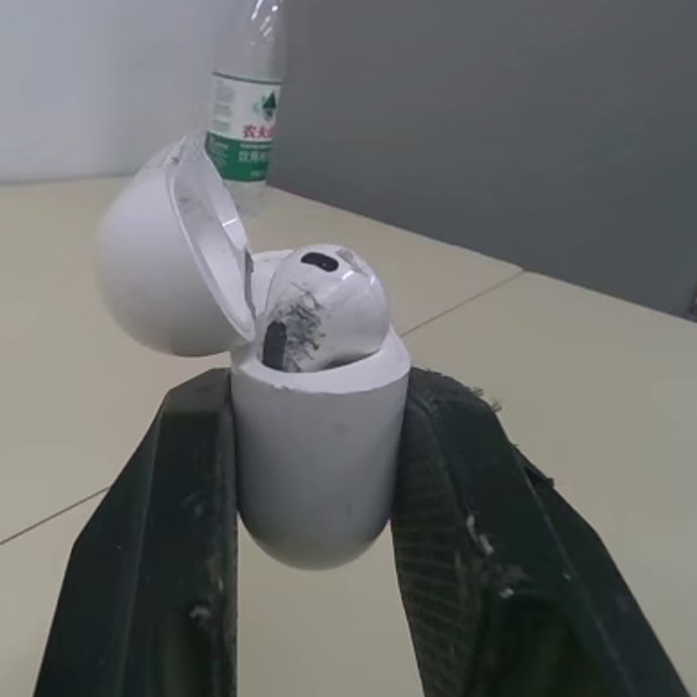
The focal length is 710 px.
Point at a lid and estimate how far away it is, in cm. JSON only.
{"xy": [172, 260], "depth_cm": 7.1}
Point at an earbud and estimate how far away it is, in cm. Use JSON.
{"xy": [325, 318], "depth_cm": 7.5}
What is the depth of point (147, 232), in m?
0.072
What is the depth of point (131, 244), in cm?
7.3
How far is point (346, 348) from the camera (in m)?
0.076
